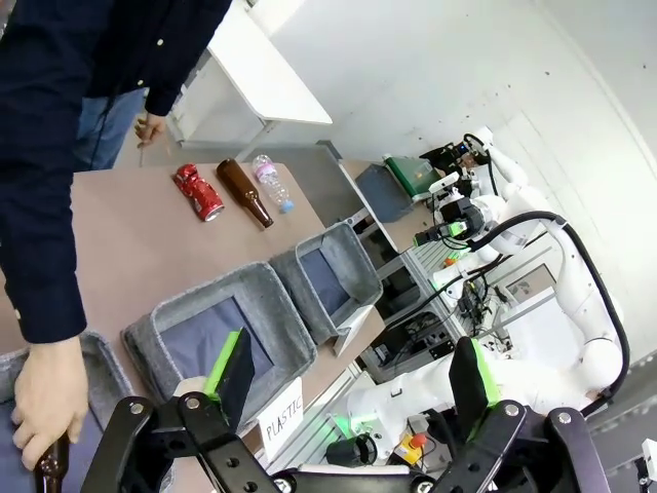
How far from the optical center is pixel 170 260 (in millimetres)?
659

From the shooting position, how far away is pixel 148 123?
2.471 ft

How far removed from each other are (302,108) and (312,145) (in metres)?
1.950

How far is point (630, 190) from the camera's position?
227.2cm

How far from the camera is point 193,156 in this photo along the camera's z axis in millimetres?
2315

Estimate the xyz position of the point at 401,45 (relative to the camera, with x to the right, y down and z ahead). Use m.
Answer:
(0.621, -1.742, 2.779)

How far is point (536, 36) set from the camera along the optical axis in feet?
7.855

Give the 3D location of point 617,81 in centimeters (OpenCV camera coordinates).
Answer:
(235.4, -138.6, 213.6)

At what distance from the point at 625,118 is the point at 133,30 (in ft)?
10.764

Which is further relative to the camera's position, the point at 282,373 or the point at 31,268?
the point at 282,373

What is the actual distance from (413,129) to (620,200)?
1.934 metres

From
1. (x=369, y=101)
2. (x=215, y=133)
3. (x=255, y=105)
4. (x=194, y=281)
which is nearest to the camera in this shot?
(x=194, y=281)

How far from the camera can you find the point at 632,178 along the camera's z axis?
2242 millimetres

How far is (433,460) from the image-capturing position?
220.2 centimetres

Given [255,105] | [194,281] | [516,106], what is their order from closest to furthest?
[194,281] → [255,105] → [516,106]

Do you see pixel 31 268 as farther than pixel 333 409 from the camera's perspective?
No

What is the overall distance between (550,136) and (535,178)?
38.2 centimetres

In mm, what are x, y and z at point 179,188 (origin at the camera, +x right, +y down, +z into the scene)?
(-327, -139, 766)

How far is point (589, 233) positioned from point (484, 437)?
324.8 centimetres

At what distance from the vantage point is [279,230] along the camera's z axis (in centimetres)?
95.5

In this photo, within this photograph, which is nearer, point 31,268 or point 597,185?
point 31,268

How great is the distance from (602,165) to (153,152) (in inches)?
129.70

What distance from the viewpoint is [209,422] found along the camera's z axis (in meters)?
0.091
